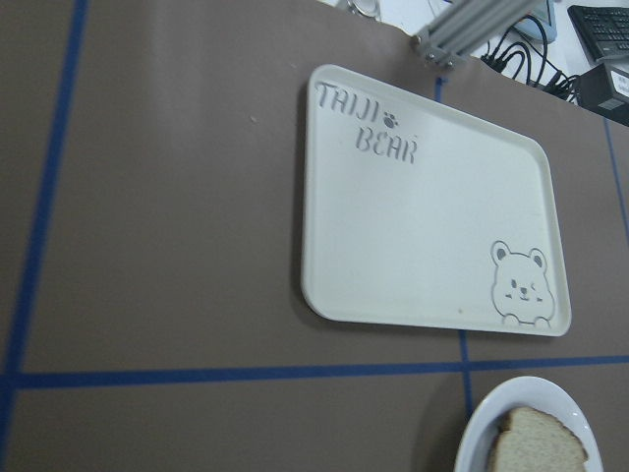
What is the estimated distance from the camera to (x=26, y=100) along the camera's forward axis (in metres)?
0.325

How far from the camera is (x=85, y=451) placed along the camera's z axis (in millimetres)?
292

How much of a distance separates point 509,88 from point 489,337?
36.5 centimetres

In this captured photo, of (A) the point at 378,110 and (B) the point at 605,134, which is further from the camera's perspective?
(B) the point at 605,134

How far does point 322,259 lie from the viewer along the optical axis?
0.418 meters

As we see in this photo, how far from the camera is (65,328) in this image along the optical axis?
0.303 meters

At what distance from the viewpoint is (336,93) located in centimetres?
47.6

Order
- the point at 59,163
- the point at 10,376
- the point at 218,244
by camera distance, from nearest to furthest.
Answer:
the point at 10,376, the point at 59,163, the point at 218,244

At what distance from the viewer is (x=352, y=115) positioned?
1.573ft

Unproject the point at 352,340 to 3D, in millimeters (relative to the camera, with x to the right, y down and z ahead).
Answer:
(34, 93, 414)

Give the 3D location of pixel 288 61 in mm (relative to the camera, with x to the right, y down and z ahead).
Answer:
(-26, -176, 454)

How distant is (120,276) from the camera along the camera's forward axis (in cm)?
32.8

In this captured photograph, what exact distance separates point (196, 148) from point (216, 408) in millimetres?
208

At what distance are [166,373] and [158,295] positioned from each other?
0.185 ft

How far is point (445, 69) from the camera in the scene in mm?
581

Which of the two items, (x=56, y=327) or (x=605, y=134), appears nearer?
(x=56, y=327)

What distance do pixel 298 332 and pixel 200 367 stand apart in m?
0.087

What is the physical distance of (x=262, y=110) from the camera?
16.74 inches

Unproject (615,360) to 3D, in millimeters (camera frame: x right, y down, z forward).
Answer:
(413, 168, 622)

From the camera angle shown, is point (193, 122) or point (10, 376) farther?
point (193, 122)

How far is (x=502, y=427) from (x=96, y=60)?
0.498 meters

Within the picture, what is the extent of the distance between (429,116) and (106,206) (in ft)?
1.235

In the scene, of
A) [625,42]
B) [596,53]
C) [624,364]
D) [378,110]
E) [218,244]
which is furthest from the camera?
[625,42]
